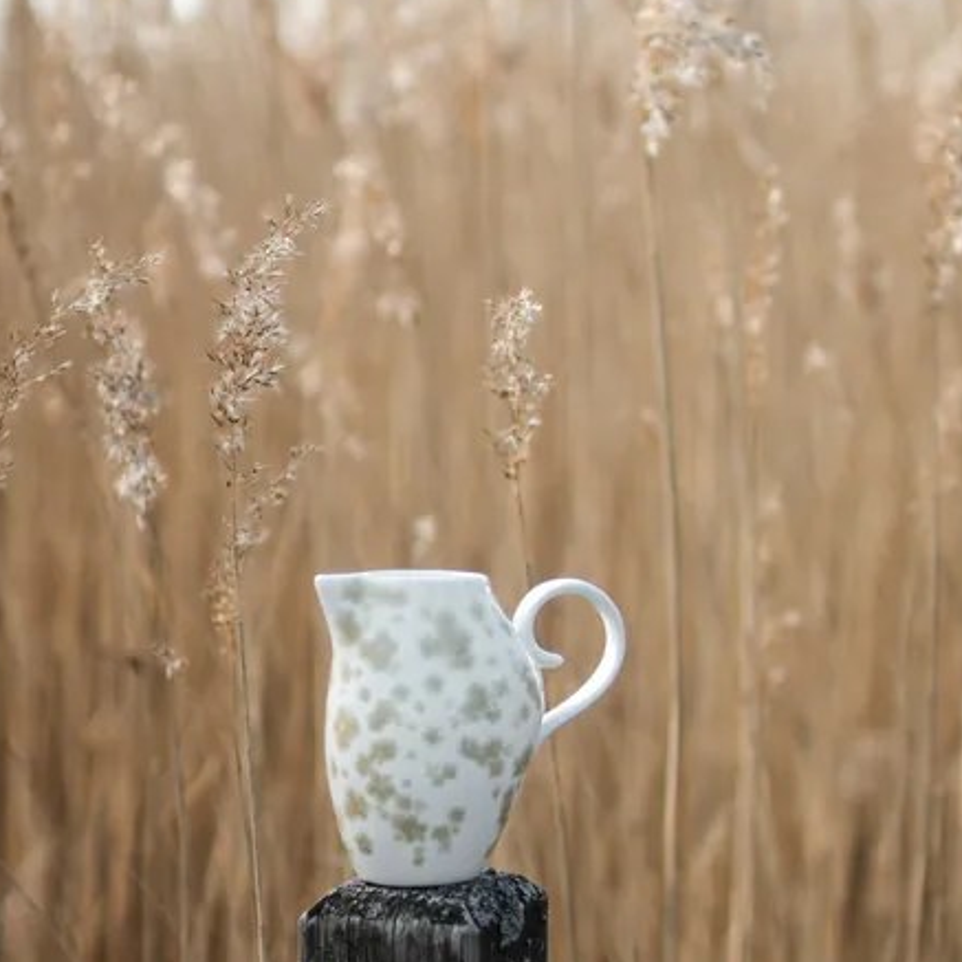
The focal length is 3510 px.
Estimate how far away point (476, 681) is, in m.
1.27
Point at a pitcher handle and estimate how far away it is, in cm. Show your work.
Location: (558, 659)
Endpoints: (564, 577), (580, 712)
Apparent size = sqrt((580 - 564)**2 + (712 - 577)**2) = 136 px
Real size ~ 5.3 cm
Depth = focal length * real size / apparent size = 3510 * 5.3 / 136 = 136.8 cm
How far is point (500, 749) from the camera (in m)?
1.28
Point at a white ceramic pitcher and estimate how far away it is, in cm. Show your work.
Location: (439, 714)
Endpoints: (384, 886), (483, 577)
Apparent size = sqrt((483 - 384)**2 + (886 - 577)**2) = 324 px
Real size ~ 11.7 cm
Depth = focal length * real size / apparent size = 3510 * 11.7 / 324 = 126.8 cm
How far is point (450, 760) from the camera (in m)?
1.26
